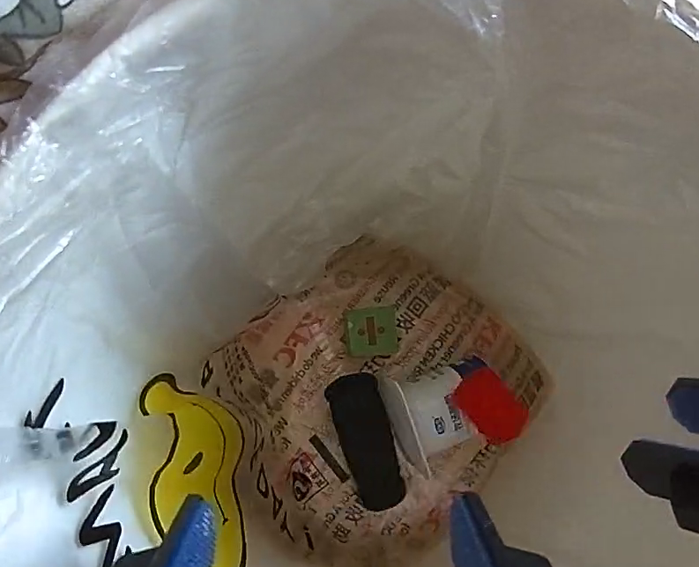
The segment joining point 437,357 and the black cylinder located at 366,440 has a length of 7.3 cm.
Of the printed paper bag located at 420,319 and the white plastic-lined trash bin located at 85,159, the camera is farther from the printed paper bag.
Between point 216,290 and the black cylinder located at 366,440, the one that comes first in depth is point 216,290.
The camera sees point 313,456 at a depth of 34.0 cm.
